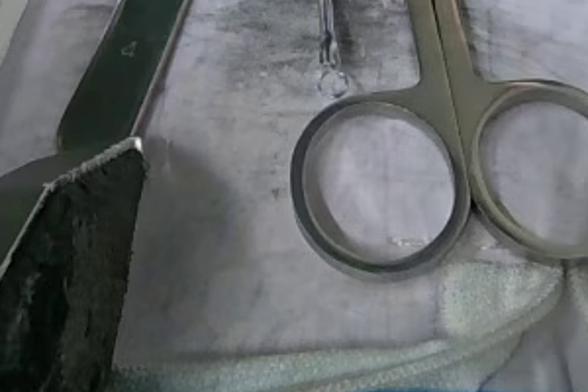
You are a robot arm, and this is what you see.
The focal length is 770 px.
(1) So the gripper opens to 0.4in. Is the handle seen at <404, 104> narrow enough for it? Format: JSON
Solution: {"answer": false}
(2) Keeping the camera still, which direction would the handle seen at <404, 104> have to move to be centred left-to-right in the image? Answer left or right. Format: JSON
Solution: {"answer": "left"}
